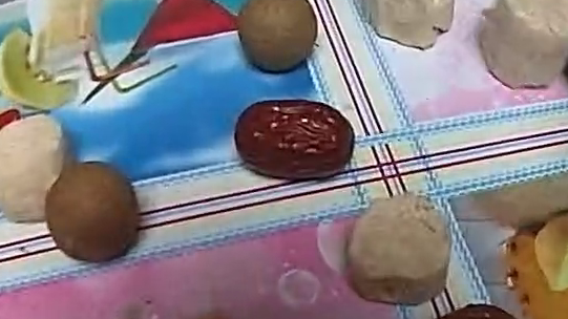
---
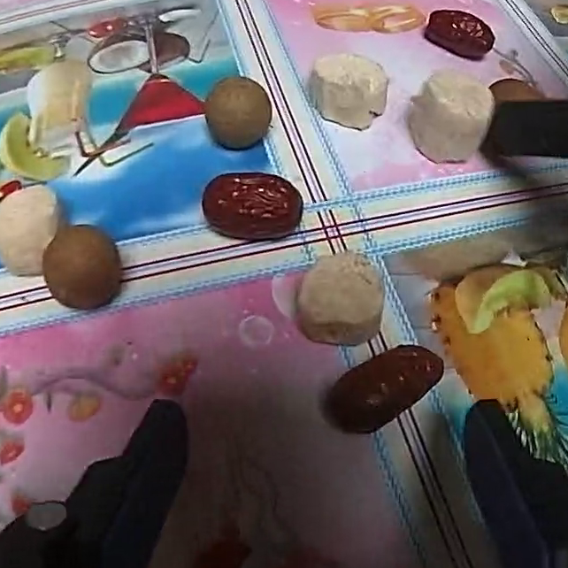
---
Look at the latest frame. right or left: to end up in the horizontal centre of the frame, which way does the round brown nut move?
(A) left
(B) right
(B) right
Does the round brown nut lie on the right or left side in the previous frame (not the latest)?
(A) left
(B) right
(A) left
